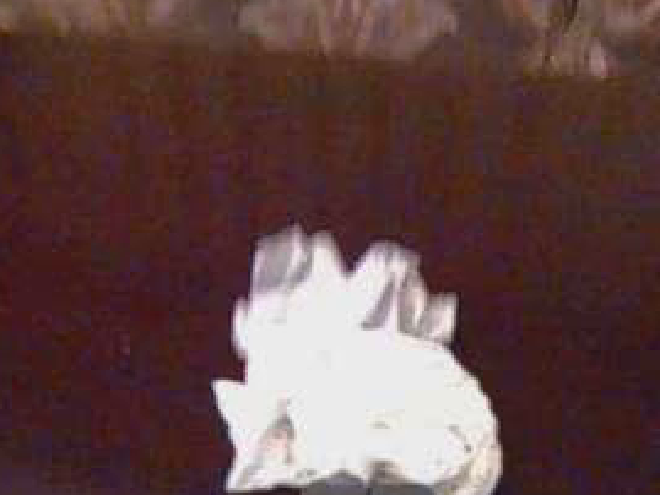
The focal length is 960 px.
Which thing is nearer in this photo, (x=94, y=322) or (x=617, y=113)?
(x=94, y=322)

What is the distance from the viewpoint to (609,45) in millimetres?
1321

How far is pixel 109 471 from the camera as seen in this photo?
24.6 cm

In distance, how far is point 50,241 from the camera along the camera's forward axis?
348mm

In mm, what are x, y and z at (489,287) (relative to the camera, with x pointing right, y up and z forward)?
(51, -13, 306)

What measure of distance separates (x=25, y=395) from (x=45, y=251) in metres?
0.081

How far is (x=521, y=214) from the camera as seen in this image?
0.353 meters

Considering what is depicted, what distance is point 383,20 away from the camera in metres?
1.414

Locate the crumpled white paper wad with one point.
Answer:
[352,373]

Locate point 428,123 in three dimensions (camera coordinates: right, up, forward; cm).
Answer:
(4.3, 5.4, 42.5)

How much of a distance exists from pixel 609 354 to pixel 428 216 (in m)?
0.091

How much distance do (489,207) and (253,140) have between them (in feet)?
0.367

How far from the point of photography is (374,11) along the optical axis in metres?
1.416

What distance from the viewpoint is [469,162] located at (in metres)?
0.391

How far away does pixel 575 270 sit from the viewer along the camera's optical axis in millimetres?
321

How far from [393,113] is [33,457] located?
0.798 feet

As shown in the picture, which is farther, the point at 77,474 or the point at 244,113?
the point at 244,113
